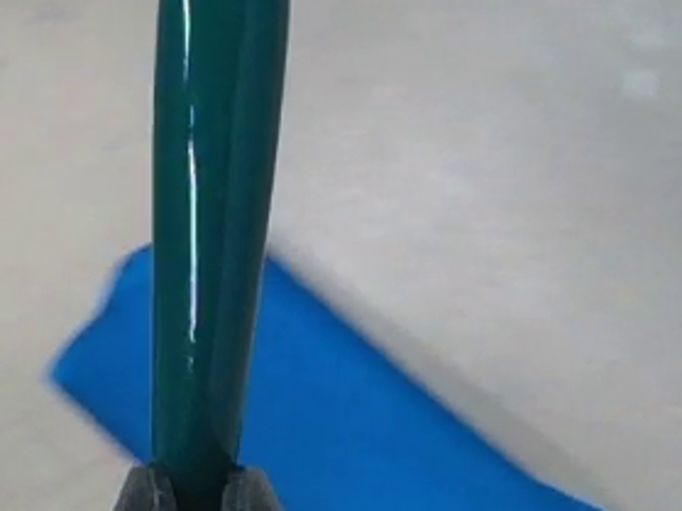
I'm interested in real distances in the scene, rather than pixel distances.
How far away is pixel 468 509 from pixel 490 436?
1.46 inches

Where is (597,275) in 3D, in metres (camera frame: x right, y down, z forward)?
(0.082, 0.007, 0.359)

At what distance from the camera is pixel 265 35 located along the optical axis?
0.132 m

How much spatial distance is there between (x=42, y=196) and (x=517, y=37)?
7.83 inches

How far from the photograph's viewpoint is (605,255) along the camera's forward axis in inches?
14.13

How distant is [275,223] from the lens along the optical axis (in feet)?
1.316

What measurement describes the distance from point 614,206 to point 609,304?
1.26 inches

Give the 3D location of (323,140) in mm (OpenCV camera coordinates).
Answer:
(-8, -41, 400)

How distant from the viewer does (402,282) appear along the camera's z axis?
0.381 metres

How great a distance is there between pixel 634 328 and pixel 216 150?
0.812ft

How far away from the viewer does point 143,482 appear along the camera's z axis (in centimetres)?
12.9

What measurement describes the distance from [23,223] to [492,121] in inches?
7.78

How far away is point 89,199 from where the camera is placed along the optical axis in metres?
0.432

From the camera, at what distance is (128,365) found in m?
0.390

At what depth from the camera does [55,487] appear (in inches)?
16.32

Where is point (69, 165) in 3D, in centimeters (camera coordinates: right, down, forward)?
(-11.4, -3.7, 43.8)

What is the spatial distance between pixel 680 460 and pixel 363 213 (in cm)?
13.6

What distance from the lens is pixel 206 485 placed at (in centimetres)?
13.9

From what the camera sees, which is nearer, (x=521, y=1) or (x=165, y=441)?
(x=165, y=441)
